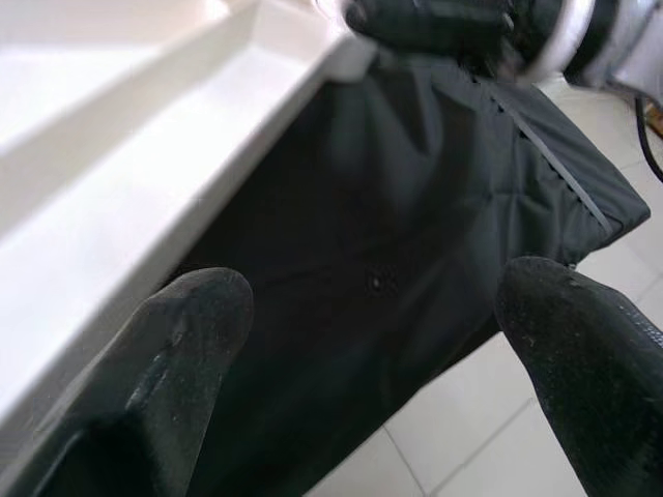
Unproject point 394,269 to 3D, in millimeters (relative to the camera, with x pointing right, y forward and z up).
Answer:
(30, 213, -11)

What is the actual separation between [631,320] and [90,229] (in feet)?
0.493

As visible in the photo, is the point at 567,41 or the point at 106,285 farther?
the point at 567,41

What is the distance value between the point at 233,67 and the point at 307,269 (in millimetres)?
119

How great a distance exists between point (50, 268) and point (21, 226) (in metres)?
0.018

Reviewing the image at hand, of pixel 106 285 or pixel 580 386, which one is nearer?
pixel 580 386

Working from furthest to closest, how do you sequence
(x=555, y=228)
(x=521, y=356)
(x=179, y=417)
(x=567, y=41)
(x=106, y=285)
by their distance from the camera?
(x=555, y=228), (x=567, y=41), (x=106, y=285), (x=521, y=356), (x=179, y=417)

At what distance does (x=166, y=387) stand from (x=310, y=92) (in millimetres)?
211

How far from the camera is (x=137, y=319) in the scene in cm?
6.9

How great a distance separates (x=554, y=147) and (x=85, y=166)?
0.292 meters

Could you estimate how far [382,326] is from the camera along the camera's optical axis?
19.1 cm

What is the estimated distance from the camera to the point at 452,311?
0.710 feet

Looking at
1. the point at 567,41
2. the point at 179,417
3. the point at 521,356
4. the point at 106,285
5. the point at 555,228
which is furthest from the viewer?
the point at 555,228

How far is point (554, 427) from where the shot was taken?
7.8 cm

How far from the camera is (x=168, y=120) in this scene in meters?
0.190

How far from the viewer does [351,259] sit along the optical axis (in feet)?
0.669

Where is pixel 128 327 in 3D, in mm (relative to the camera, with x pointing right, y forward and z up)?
(-33, 67, -13)

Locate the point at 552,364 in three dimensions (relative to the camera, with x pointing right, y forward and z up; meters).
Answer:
(0.041, 0.080, -0.022)

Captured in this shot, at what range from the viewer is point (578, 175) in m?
0.289

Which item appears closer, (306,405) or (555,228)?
(306,405)

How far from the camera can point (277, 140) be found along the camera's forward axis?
0.736 feet

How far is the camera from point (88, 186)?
152mm

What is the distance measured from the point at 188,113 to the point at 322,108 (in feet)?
0.264
